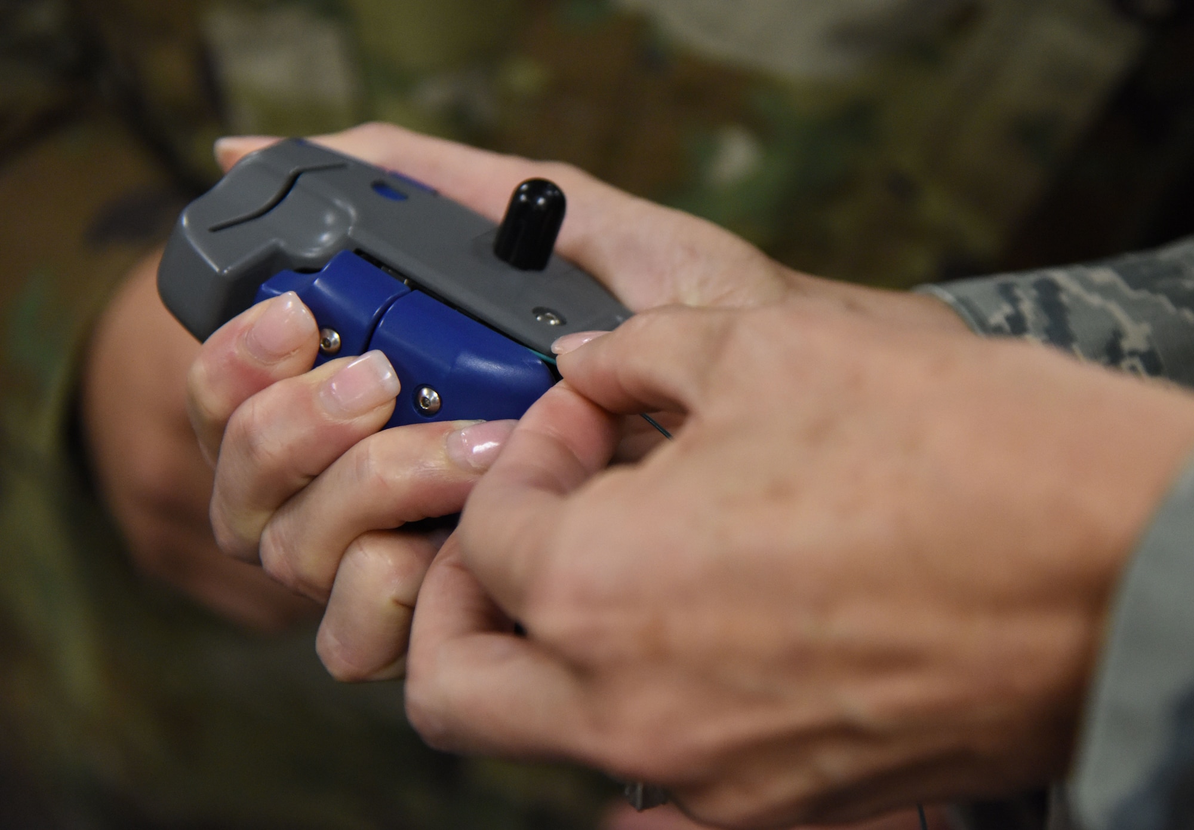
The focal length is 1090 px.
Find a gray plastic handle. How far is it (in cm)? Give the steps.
Position in the image: (372, 225)
Edge pixels: (179, 218), (627, 311)
Size in the image = √((627 − 179)² + (311 − 218)²) = 458 px
True size ≈ 8.7 cm
Distance from the camera = focal length × true size / size in the image = 1090 × 8.7 / 458 = 20.7 cm
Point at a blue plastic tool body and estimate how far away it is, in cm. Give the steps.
Position in the image: (419, 342)
Edge pixels: (278, 273), (534, 402)
Size in the image = √((534 − 278)² + (402 − 273)²) = 287 px
True size ≈ 5.1 cm
Distance from the camera = focal length × true size / size in the image = 1090 × 5.1 / 287 = 19.4 cm
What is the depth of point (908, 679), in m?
0.136
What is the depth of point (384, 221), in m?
0.210
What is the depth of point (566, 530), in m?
0.144
